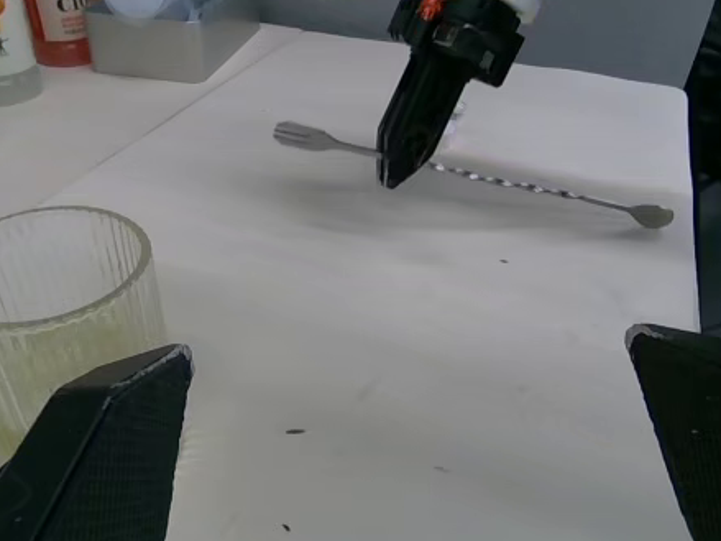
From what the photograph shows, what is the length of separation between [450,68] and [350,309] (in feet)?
0.445

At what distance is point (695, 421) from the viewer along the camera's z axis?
0.275 feet

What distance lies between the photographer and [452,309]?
338 mm

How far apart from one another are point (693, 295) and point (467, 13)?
193mm

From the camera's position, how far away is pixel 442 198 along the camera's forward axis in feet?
1.406

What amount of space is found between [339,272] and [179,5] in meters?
0.357

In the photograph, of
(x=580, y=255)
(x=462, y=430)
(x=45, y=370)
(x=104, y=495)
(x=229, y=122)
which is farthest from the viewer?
(x=229, y=122)

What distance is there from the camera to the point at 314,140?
489 millimetres

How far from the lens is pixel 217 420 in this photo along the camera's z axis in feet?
0.896

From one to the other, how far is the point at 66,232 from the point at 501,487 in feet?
0.628

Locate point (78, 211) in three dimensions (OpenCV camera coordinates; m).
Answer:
(-0.105, -0.022, 0.240)

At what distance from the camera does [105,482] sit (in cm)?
6.8

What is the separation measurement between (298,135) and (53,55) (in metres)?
0.256

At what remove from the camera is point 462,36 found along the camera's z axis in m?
0.323

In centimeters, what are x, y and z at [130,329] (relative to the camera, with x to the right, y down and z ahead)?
(-7.9, 2.0, 22.0)

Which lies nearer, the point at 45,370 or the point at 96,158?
the point at 45,370

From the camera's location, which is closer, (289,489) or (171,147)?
(289,489)

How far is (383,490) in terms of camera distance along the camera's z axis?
0.809ft

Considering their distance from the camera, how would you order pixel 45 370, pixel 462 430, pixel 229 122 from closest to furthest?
pixel 45 370 < pixel 462 430 < pixel 229 122

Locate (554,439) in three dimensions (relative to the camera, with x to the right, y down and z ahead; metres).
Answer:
(0.080, 0.071, 0.269)

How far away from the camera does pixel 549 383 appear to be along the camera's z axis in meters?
0.297

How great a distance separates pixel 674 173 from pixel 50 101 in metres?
0.489

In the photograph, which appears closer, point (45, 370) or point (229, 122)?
point (45, 370)
